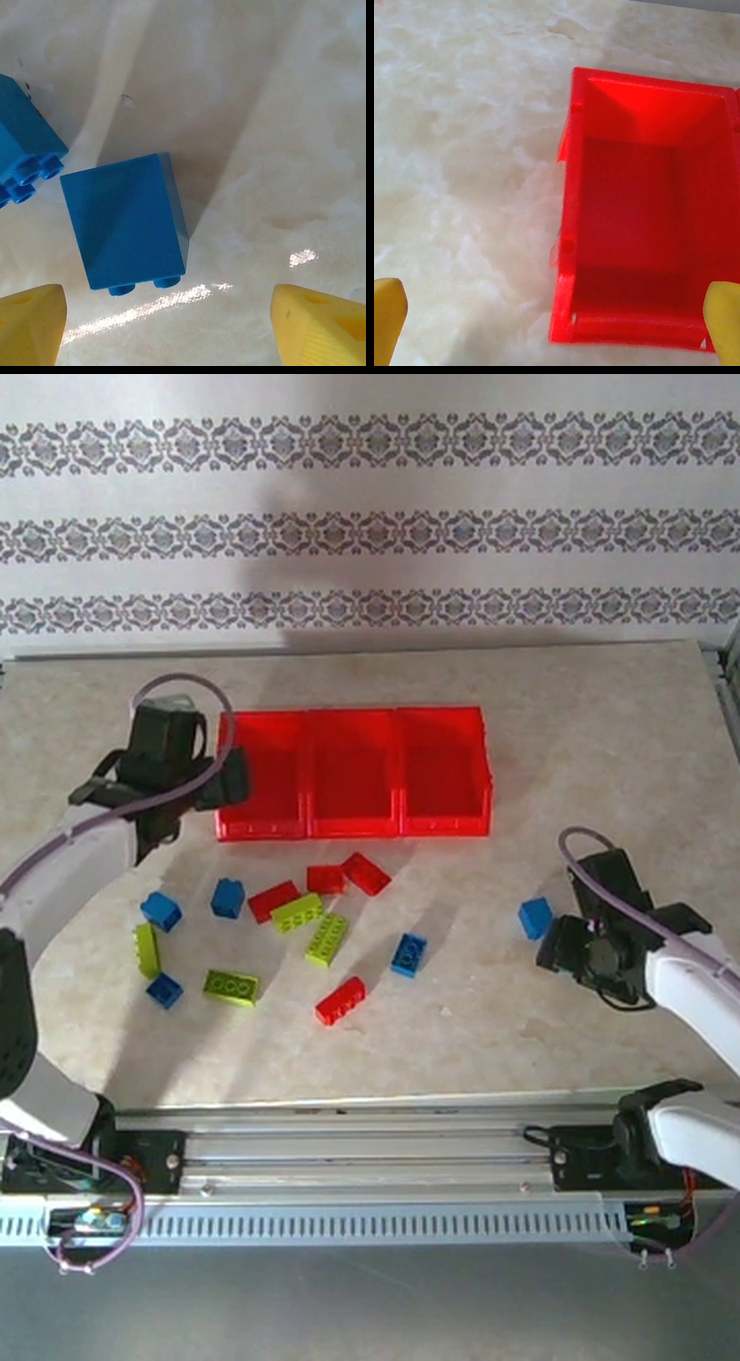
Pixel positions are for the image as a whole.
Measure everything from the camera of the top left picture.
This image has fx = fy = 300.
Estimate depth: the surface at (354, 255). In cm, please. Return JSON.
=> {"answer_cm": 12.0}
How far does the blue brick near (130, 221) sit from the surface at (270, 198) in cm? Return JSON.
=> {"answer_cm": 5.8}
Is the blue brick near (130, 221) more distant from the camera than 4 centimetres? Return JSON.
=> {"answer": true}
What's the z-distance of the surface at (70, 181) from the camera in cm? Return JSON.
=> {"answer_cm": 9.2}
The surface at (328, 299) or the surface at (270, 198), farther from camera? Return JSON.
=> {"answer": "surface at (270, 198)"}
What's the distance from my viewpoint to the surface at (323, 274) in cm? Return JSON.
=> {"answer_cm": 12.2}
